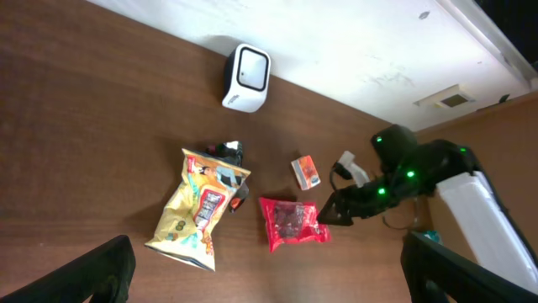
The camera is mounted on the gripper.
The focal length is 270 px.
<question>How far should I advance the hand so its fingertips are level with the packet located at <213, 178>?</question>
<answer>0.333 m.</answer>
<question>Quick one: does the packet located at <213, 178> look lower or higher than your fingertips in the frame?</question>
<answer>Higher.</answer>
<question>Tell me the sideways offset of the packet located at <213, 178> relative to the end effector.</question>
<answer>0.097 m left.</answer>
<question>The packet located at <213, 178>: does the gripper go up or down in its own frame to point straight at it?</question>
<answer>Down.</answer>
